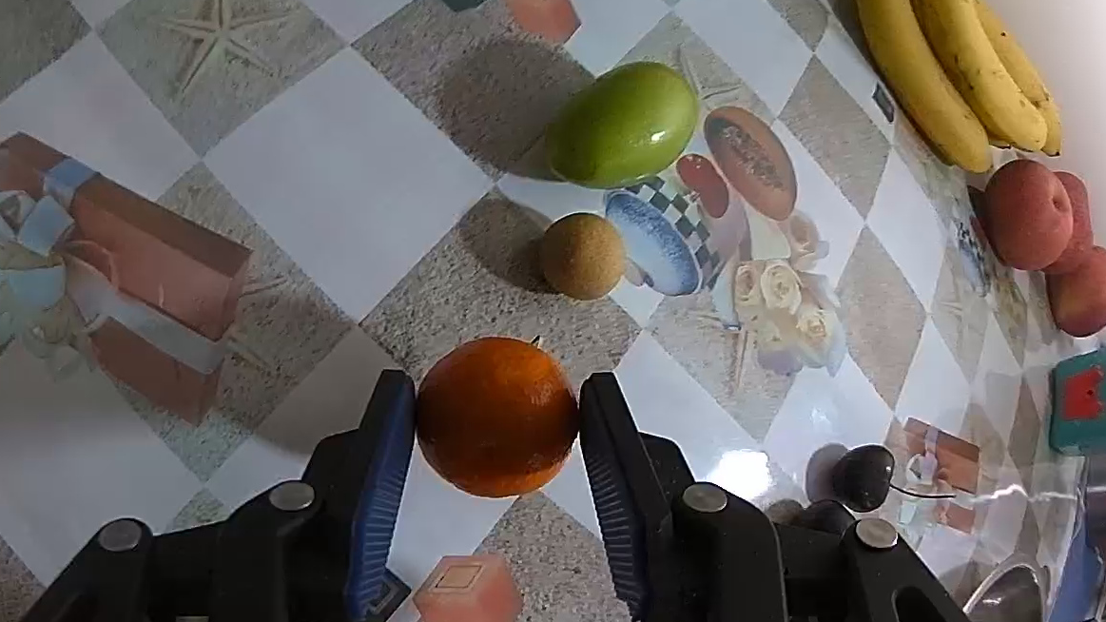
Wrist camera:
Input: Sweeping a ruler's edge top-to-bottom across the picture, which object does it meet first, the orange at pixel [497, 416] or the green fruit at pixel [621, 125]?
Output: the green fruit
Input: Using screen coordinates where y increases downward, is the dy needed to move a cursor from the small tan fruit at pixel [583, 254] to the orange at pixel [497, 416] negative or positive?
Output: positive
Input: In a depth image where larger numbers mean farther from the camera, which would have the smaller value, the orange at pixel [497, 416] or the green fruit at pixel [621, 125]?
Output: the orange
